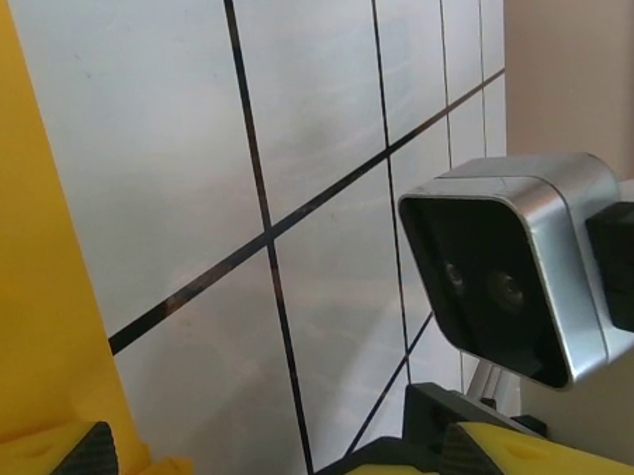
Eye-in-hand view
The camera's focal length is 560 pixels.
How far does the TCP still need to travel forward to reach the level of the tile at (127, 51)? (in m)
Close to 0.047 m.
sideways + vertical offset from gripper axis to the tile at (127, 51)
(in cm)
The gripper should go 3.0 cm left and 5.8 cm up.
